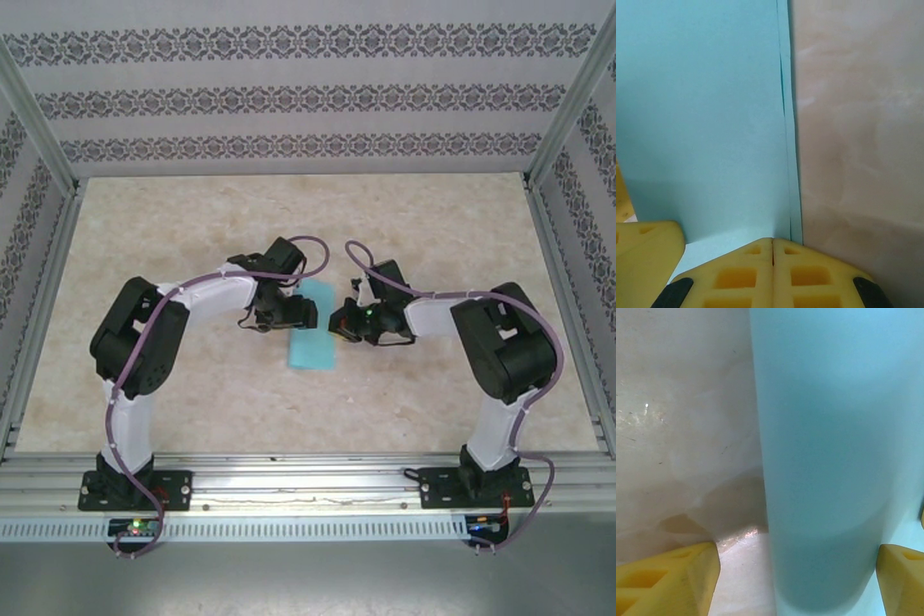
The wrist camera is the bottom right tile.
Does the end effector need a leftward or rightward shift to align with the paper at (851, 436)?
My answer: right.
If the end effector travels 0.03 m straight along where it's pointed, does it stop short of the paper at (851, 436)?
nope
